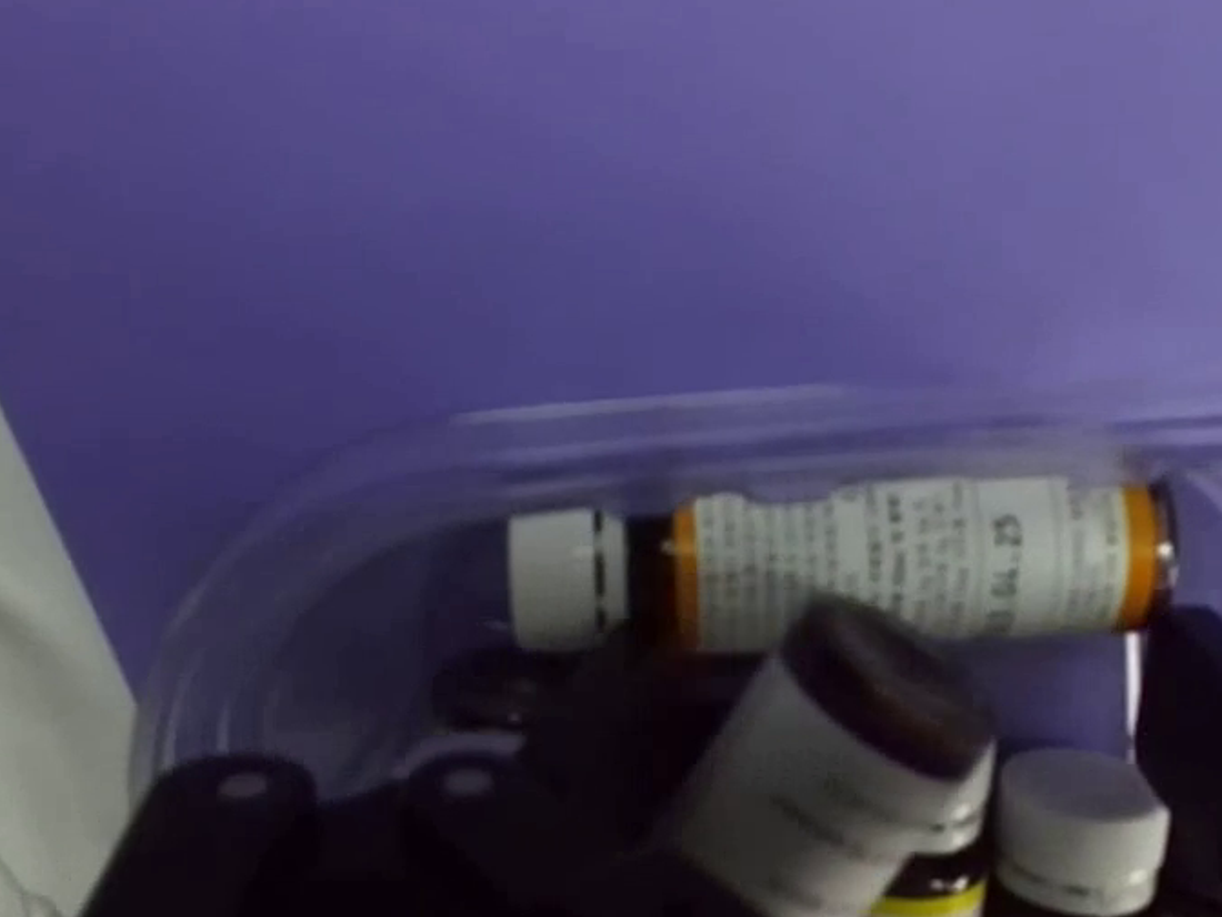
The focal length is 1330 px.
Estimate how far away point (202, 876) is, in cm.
10.2
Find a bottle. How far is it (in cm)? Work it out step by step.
Position in the image: (1077, 810)
Edge pixels: (996, 849), (1161, 862)
Size in pixels = √((1161 − 996)² + (862 − 849)²) = 166 px
Physical size ≈ 2.0 cm
Distance from the camera = focal length × physical size ÷ size in pixels = 1330 × 2.0 ÷ 166 = 16.0 cm
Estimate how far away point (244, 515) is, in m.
0.174
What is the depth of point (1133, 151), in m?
0.162
